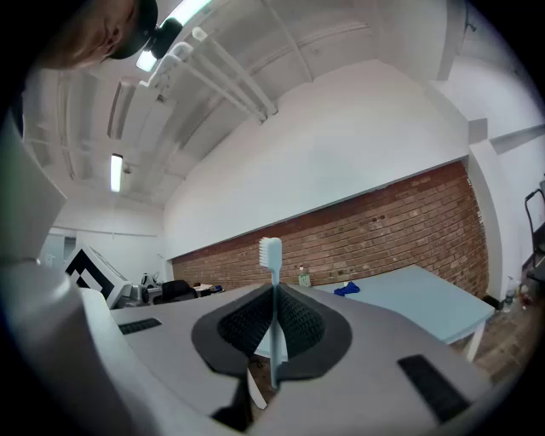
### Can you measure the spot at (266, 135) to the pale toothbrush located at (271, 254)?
About 1.70 m apart.

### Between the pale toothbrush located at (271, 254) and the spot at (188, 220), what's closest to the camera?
It's the pale toothbrush located at (271, 254).

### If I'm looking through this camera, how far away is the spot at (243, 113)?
Around 1.59 m.

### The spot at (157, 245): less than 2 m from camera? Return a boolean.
false

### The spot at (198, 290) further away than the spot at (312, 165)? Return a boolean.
true

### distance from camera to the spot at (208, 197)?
Around 1.88 m.

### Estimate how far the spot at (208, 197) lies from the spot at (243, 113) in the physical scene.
1.41 m

